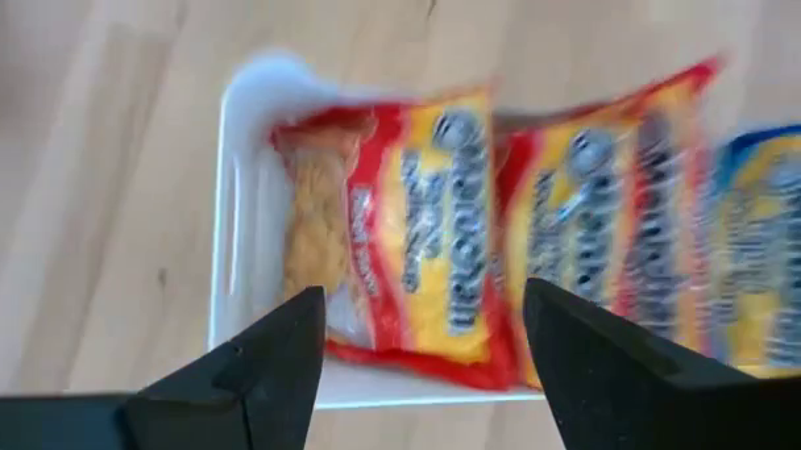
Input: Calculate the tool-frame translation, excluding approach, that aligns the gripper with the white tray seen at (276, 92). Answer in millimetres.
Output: Left: 68 millimetres, up: 48 millimetres.
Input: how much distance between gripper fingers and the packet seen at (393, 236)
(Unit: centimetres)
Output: Roughly 8.4 centimetres.
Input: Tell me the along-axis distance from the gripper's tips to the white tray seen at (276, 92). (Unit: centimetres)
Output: Roughly 15.9 centimetres.
